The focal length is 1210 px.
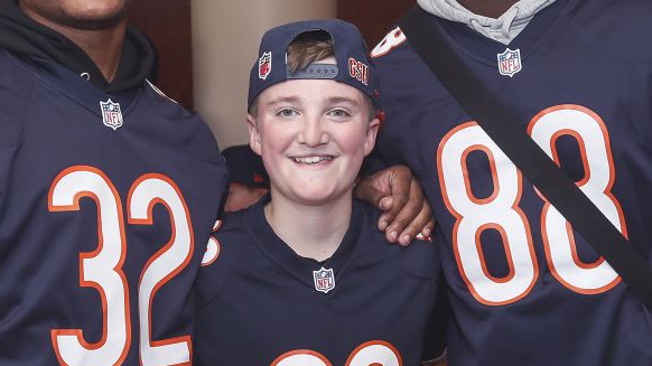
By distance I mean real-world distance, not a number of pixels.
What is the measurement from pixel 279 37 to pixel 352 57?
13 cm

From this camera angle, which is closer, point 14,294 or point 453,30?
point 14,294

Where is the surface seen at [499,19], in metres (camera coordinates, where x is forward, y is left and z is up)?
(1.87, -0.27, 0.25)

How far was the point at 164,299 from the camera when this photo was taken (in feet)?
5.73

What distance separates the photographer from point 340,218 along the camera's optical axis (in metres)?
2.00

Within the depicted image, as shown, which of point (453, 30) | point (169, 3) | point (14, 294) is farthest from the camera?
point (169, 3)

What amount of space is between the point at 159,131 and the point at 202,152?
3.4 inches

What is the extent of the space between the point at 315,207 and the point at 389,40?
1.04ft

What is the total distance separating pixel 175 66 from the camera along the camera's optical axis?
1526 cm

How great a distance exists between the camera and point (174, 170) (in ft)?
5.91

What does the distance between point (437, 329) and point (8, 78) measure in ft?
2.69

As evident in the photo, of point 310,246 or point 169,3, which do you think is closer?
point 310,246

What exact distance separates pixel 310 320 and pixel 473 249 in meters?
0.30

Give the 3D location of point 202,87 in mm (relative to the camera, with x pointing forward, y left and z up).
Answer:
(6934, 716, 551)

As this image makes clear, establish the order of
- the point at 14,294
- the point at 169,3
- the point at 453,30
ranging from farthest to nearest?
the point at 169,3
the point at 453,30
the point at 14,294

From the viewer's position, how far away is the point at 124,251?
1694 millimetres

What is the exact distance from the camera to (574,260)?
69.4 inches

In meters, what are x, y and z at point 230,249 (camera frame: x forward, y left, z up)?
(1.96, 0.16, -0.11)

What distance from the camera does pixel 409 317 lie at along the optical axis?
6.45ft

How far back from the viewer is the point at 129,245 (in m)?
1.70

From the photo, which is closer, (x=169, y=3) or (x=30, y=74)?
(x=30, y=74)

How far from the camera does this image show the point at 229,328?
1.93 metres

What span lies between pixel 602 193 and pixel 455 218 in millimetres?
223
